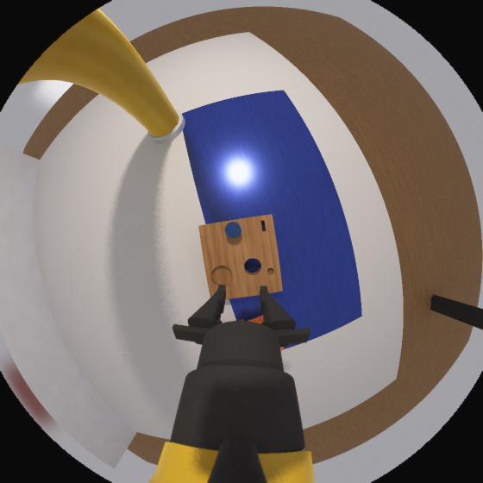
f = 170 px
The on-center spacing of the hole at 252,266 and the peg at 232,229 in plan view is 0.068 meters.
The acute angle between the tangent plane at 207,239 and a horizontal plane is 0 deg.
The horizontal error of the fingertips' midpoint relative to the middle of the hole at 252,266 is 0.020 meters.
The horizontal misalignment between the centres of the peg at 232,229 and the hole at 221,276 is 0.080 meters.
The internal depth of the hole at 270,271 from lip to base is 0.007 meters.
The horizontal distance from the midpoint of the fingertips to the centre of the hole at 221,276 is 0.038 meters.
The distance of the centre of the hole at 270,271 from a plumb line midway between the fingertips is 0.045 meters.
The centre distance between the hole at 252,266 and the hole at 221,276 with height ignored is 0.055 meters.
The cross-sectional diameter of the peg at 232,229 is 0.025 meters.
